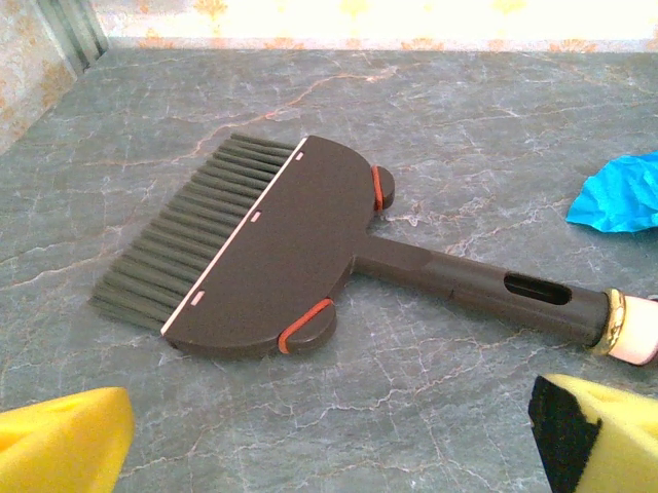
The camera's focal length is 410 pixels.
- Longest visible extent of the handle?
- Approx. 10.6 cm
- The handle: how wide?
- Approx. 2.0 cm
- Compute the norm of the vector from the brown hand brush at pixel (x=239, y=271) to the handle at pixel (x=572, y=312).
- Approx. 14.6 cm
